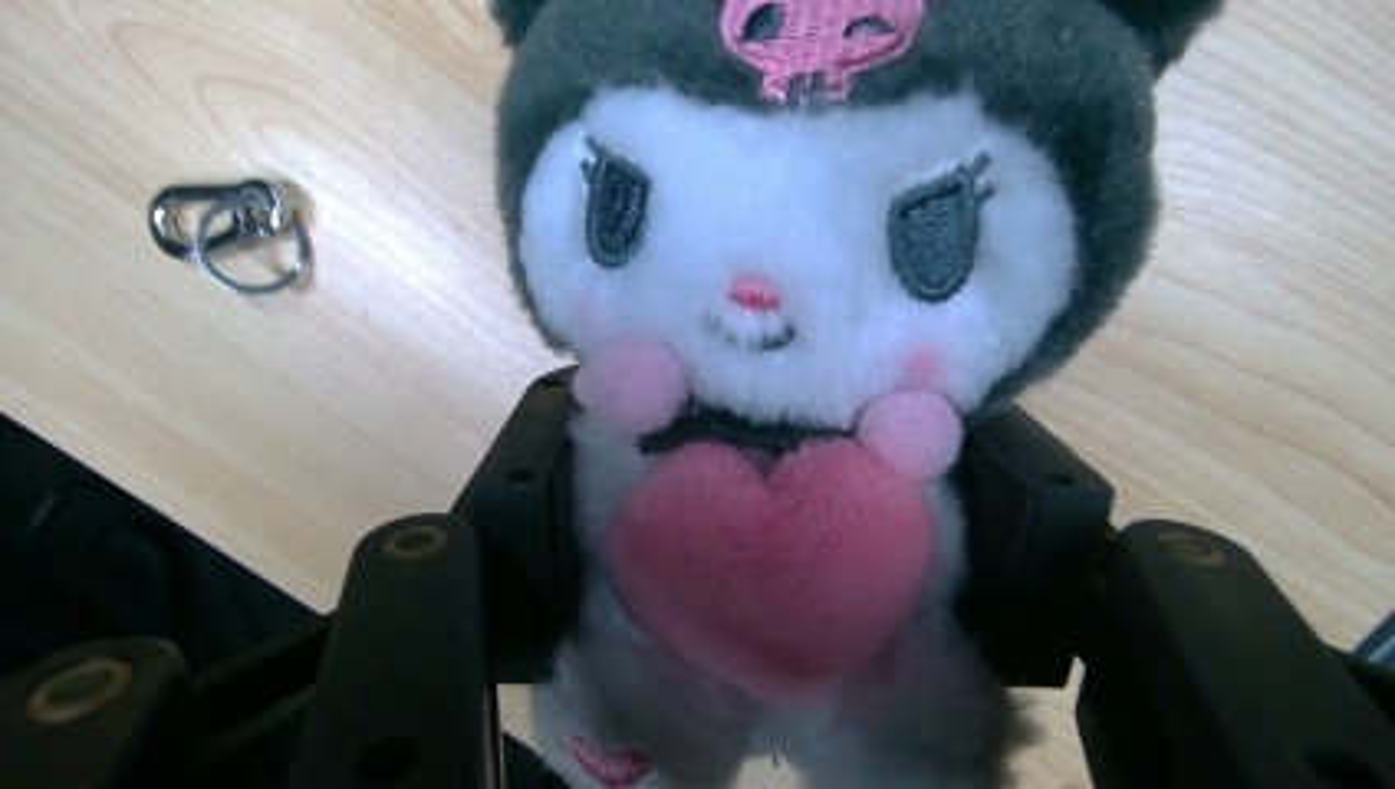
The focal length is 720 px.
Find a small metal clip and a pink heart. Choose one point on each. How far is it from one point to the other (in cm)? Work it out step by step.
Small metal clip: pixel (258, 212), depth ≈ 21.8 cm
Pink heart: pixel (768, 567), depth ≈ 7.2 cm
Offset across the image ≈ 16.0 cm
Depth offset = 21.8 - 7.2 = 14.6 cm
Total distance = √(offset across the image² + depth offset²) = √(16.0² + 14.6²) = 21.7 cm
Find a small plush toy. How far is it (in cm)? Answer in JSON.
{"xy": [830, 192], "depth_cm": 6.7}
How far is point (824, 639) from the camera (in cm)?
7.2
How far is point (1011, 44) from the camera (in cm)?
6.3
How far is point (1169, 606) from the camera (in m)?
0.06
